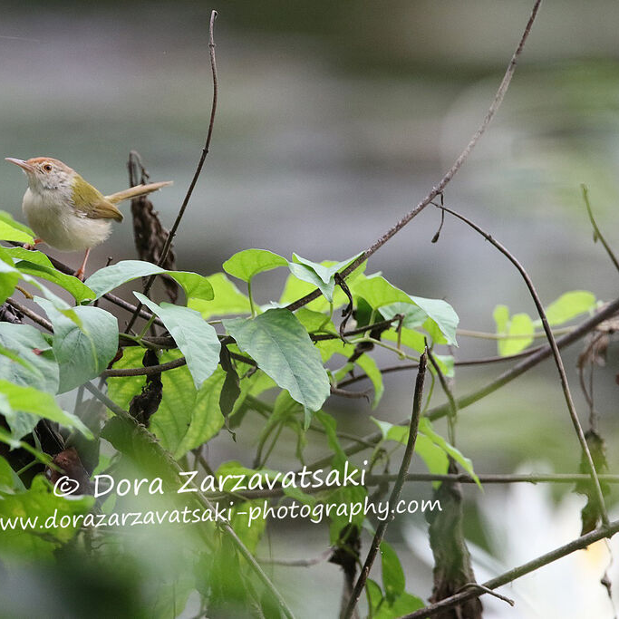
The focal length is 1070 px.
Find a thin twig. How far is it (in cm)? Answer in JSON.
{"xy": [194, 178], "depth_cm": 74.2}
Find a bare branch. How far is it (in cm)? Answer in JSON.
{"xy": [555, 356], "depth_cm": 79.8}
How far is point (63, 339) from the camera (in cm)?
65.6
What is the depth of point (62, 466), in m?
0.69
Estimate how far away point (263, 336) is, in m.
0.75
